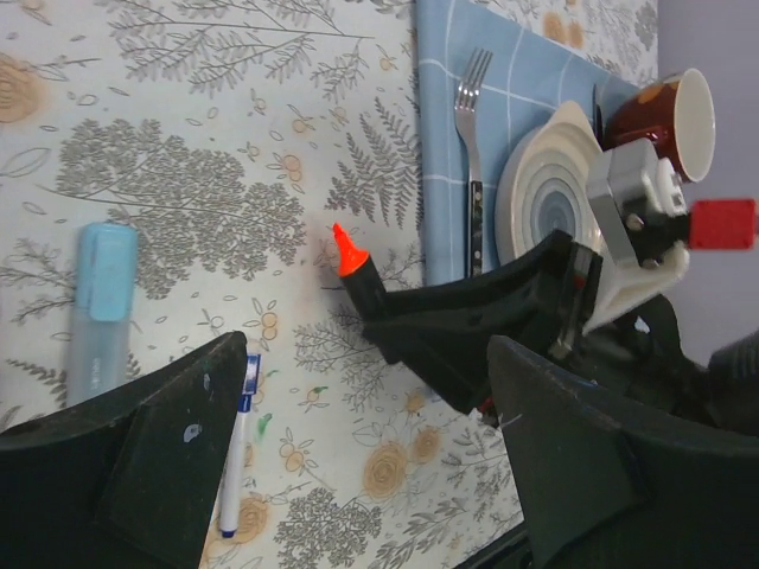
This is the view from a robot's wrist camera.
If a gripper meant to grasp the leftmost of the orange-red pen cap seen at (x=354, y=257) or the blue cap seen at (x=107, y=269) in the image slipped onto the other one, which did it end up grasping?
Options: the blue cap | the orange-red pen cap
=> the orange-red pen cap
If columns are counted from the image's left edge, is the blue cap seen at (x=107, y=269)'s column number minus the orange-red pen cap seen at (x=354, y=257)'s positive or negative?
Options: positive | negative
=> negative
